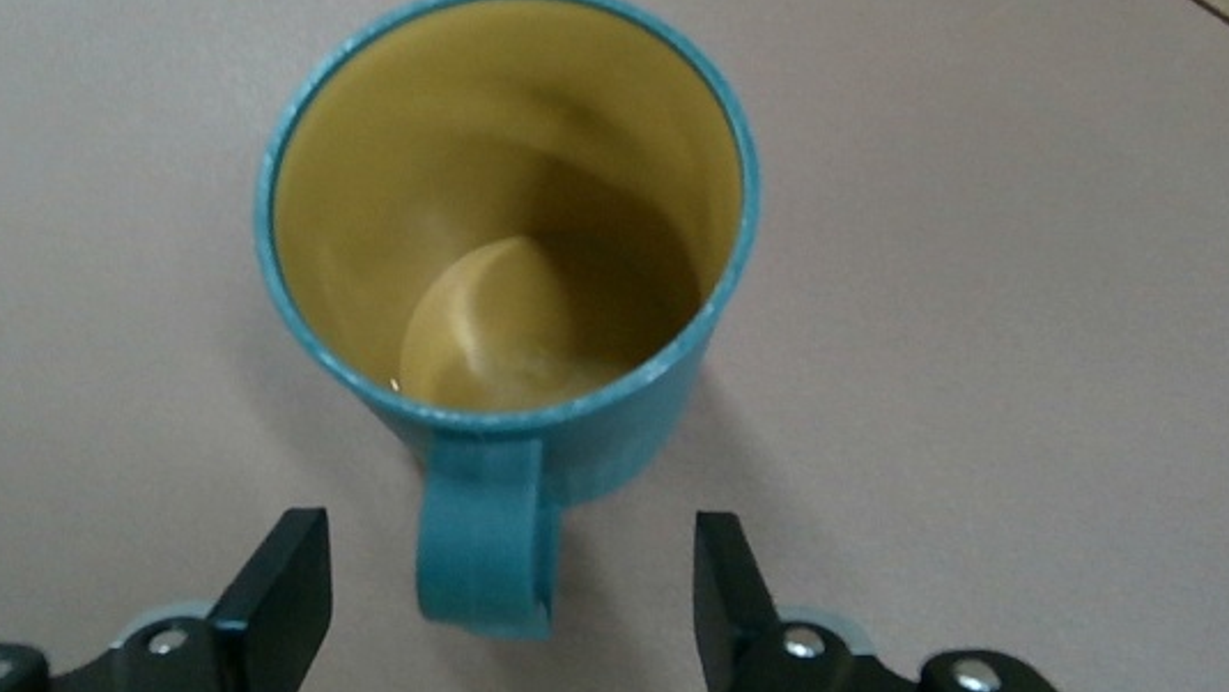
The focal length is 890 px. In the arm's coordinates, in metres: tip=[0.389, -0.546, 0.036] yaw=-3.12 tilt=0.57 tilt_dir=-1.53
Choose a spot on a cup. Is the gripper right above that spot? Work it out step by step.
Cup: pixel (506, 228)
Spot straight below the gripper: (509, 583)
Offset right in the image ≈ -0.005 m
Offset up in the image ≈ 0.094 m
Image right, in the arm's axes = (cos(yaw), sin(yaw)) = (cos(-3.12), sin(-3.12)) = (-1.000, -0.022)
Image up, in the arm's axes = (-sin(yaw), cos(yaw)) = (0.022, -1.000)
Move = offset right · image right + offset up · image up = -0.005 · (-1.000, -0.022) + 0.094 · (0.022, -1.000) = (0.007, -0.094) m
Goal = tip + move = (0.389, -0.546) + (0.007, -0.094) = (0.396, -0.640) m
Length of the move = √(0.007² + (-0.094)²) = 0.094 m
Lined up (within 0.02 m)? 0.094 ≥ 0.02, so no
